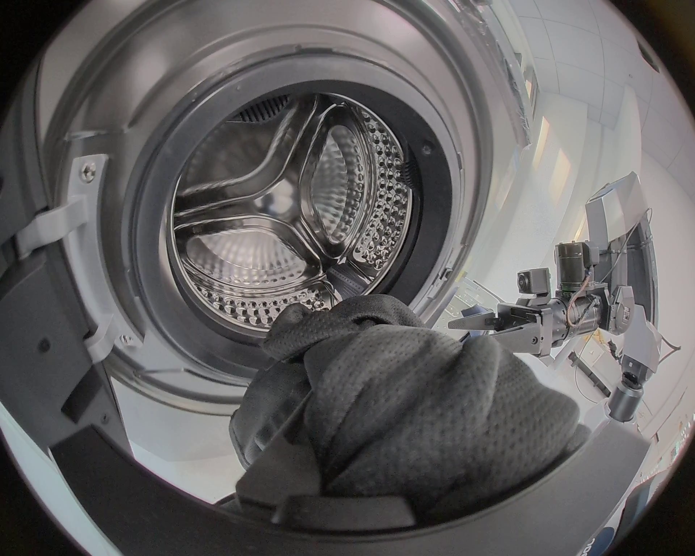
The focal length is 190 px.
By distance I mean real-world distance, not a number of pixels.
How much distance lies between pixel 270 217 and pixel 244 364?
0.995 feet

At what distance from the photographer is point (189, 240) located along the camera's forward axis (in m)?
0.307

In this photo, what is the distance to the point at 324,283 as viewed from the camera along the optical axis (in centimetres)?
51.8

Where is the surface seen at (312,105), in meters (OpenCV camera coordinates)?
(-0.071, -0.347, 0.292)

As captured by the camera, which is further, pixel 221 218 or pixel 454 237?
pixel 221 218

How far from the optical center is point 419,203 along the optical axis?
0.245 metres

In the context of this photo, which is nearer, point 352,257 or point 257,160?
point 257,160

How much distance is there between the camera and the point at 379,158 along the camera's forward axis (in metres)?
0.395

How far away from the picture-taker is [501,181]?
22.7 centimetres

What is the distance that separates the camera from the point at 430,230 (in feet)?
0.786

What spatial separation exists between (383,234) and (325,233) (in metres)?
0.148

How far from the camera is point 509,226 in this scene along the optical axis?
5.382 feet

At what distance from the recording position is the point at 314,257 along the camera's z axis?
0.492m

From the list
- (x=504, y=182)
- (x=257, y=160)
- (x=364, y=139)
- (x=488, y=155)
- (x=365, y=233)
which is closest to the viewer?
(x=488, y=155)

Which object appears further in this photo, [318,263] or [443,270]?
[318,263]

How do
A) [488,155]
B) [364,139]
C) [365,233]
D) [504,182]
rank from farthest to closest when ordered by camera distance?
[365,233] > [364,139] > [504,182] > [488,155]

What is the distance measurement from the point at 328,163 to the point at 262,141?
155 millimetres

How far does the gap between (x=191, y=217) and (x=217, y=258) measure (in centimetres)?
10.6

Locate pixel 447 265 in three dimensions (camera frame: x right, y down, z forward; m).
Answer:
(0.161, -0.019, 0.279)

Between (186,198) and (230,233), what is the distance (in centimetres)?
11.4

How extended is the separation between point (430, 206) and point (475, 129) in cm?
10.9

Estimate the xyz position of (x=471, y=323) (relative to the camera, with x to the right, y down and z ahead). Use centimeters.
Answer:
(18.2, 6.7, 24.1)

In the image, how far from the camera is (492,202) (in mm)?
245
